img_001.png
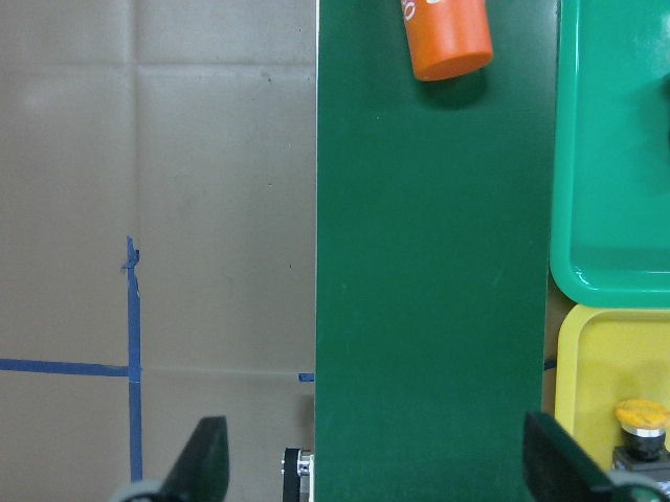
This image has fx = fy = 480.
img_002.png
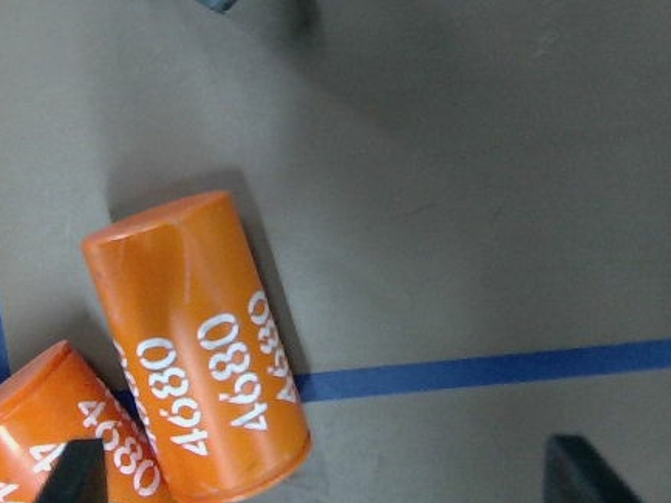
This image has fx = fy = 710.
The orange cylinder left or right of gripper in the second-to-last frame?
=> Right
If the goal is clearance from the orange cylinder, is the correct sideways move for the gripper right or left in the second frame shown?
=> Right
